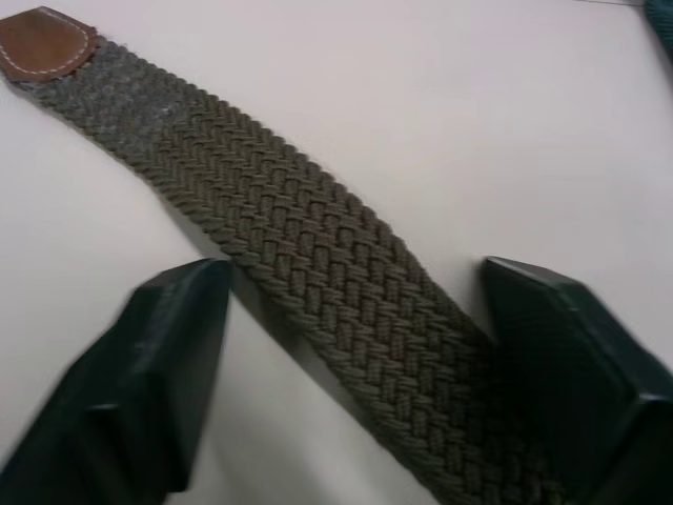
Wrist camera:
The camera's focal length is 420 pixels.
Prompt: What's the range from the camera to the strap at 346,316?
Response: 3.2 inches

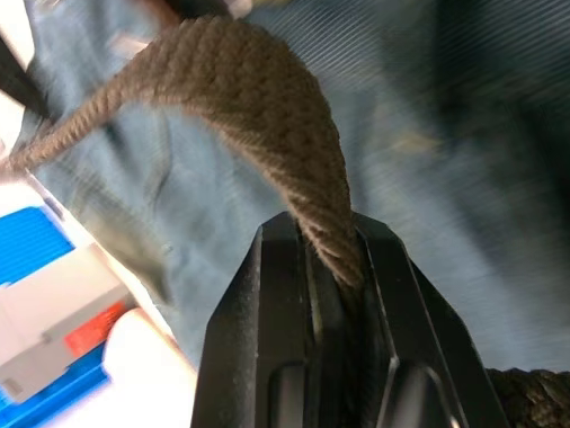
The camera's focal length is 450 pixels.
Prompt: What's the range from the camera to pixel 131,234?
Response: 13.2 inches

